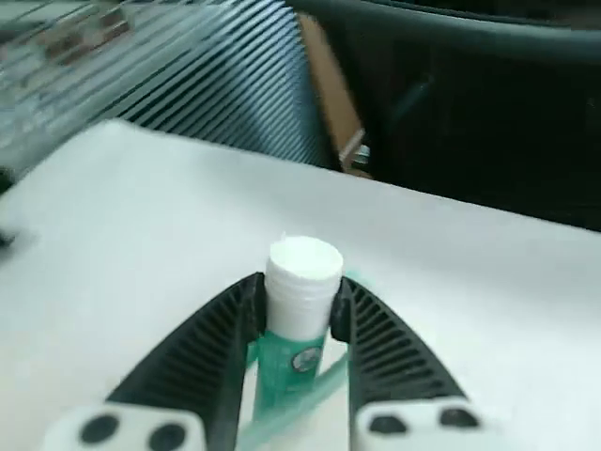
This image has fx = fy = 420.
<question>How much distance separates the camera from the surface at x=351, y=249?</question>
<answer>390 millimeters</answer>
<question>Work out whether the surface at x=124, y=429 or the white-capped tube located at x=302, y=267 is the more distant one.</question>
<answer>The white-capped tube located at x=302, y=267</answer>
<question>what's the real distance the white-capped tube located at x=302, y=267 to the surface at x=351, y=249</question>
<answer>267 millimeters</answer>
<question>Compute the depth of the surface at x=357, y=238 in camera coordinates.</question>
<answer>397 millimeters</answer>
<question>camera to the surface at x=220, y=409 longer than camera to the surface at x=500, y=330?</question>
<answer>Nope</answer>
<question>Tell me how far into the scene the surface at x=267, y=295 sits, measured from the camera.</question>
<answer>132 millimeters</answer>
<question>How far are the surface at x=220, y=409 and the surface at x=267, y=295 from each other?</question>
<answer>50 millimeters</answer>
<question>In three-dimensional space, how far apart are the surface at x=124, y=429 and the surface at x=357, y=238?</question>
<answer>335 millimeters</answer>
